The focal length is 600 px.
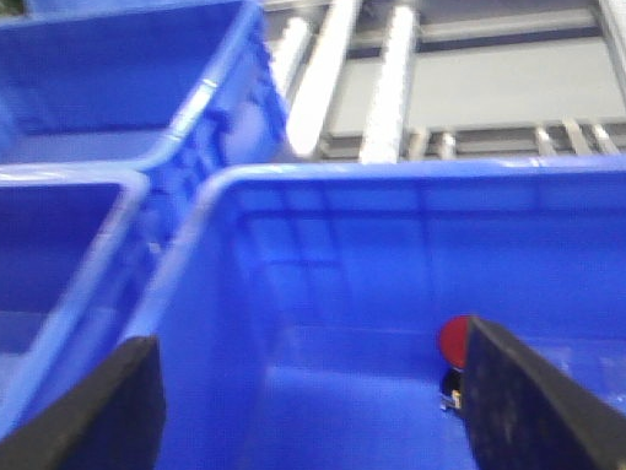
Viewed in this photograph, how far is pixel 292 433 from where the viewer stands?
43.7 cm

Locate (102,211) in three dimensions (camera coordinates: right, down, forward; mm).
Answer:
(-158, -18, 452)

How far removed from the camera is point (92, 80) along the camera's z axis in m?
0.761

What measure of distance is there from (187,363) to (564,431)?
0.987ft

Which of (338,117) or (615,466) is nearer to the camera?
(615,466)

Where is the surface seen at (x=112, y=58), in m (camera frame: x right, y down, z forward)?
(-0.247, -0.218, 0.733)

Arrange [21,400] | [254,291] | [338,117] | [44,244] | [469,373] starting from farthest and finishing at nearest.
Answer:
[338,117]
[44,244]
[254,291]
[21,400]
[469,373]

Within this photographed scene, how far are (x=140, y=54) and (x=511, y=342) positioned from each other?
70.2 cm

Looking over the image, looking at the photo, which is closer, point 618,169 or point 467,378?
point 467,378

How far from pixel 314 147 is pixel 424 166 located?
316 mm

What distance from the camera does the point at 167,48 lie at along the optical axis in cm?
70.6

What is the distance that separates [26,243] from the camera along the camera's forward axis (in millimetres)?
501

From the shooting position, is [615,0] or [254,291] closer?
[254,291]

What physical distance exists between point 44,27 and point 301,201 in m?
0.505

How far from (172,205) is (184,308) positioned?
0.120 meters

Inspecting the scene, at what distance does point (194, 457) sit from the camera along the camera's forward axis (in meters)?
0.364

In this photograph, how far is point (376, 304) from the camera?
46.3cm

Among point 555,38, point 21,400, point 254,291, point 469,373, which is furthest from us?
point 555,38

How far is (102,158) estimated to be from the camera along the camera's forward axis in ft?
2.517

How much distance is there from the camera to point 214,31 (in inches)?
26.64

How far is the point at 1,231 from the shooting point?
0.497 metres

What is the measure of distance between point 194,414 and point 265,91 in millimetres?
396

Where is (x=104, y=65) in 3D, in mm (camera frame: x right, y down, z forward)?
(-259, -211, 743)
